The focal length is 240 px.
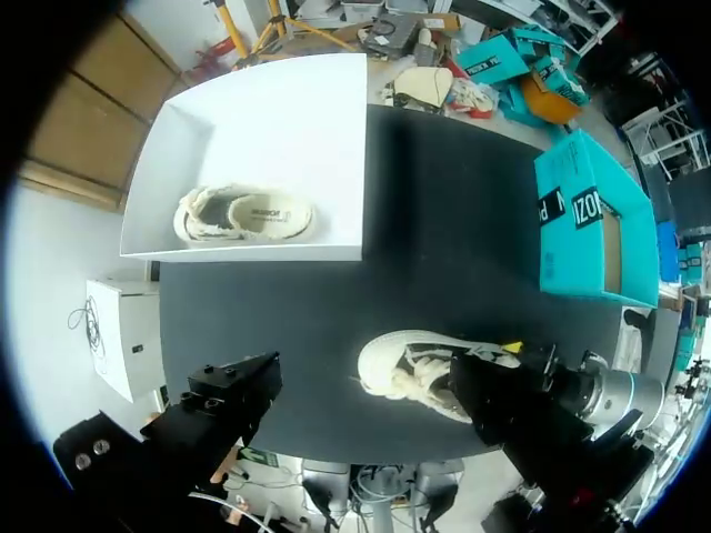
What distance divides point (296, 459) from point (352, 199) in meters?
1.472

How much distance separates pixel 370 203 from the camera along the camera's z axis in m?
0.355

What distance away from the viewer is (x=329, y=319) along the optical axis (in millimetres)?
349

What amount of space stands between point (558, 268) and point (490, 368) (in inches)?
14.38

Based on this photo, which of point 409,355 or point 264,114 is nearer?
point 409,355

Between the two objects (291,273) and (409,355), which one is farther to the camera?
(291,273)

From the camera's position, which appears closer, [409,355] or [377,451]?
[409,355]

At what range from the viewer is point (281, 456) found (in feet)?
3.455

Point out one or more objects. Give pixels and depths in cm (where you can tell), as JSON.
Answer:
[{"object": "shoebox", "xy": [333, 134], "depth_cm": 35.5}, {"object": "table", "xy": [317, 350], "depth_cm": 34.7}, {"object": "teal box", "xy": [594, 223]}]

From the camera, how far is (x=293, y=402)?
343 millimetres

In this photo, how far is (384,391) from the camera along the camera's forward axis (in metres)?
0.292

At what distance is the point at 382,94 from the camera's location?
1.012 m

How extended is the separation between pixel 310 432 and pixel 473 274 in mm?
394

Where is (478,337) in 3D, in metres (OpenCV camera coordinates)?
(0.186, 0.102, 0.357)

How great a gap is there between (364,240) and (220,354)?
0.322 m

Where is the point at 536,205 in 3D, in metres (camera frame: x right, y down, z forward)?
(0.337, -0.142, 0.369)

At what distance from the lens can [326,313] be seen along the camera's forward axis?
0.349 meters

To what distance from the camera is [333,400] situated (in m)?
0.346
